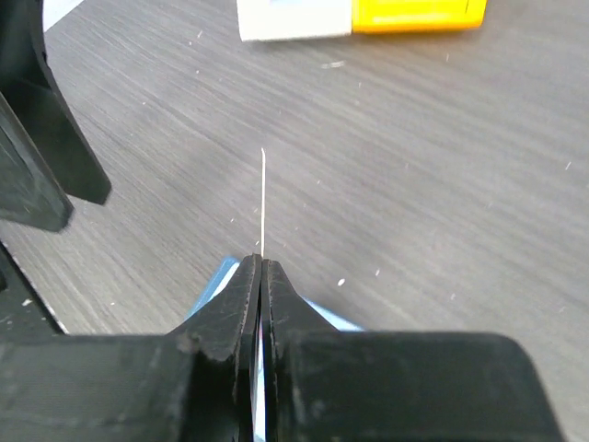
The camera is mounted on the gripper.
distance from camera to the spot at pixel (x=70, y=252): 37.8cm.
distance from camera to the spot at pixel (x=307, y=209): 35.4cm.
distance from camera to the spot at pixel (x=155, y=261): 35.7cm.
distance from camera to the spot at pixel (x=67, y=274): 36.7cm.
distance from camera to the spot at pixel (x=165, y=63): 48.0cm.
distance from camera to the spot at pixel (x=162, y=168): 40.5cm.
